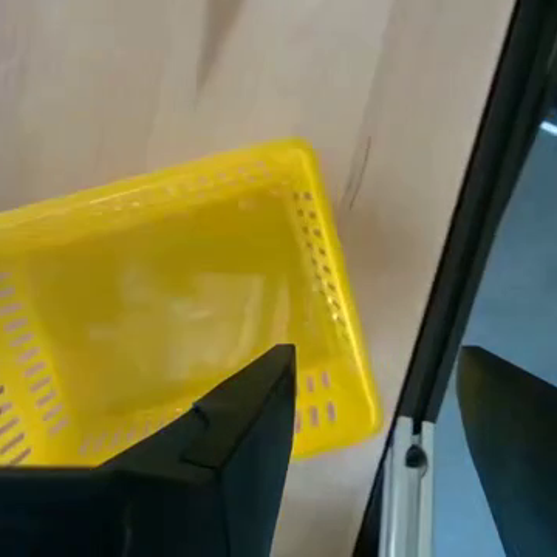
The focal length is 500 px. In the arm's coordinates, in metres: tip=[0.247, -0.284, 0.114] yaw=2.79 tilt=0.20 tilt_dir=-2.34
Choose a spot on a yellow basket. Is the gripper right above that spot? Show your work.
Yellow basket: pixel (81, 307)
Going straight down, the gripper lands at: (354, 304)
Gap right in the picture ≈ -0.119 m
Gap up in the picture ≈ -0.011 m
Picture right, in the arm's axes = (cos(yaw), sin(yaw)) = (cos(2.79), sin(2.79)) = (-0.939, 0.344)
Picture up, in the arm's axes = (-sin(yaw), cos(yaw)) = (-0.344, -0.939)
Move = gap right × picture right + gap up × picture up = -0.119 × (-0.939, 0.344) + (-0.011) × (-0.344, -0.939) = (0.116, -0.031) m
Goal = tip + move = (0.247, -0.284) + (0.116, -0.031) = (0.363, -0.315) m
Length of the move = √(0.116² + (-0.031)²) = 0.120 m
Lined up (within 0.02 m)? 0.120 ≥ 0.02, so no
